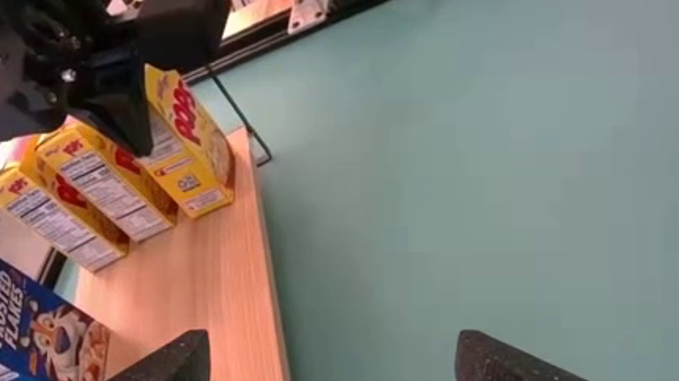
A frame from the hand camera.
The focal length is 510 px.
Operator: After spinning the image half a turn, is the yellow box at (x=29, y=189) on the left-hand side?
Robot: no
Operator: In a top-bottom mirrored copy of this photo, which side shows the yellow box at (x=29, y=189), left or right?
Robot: left
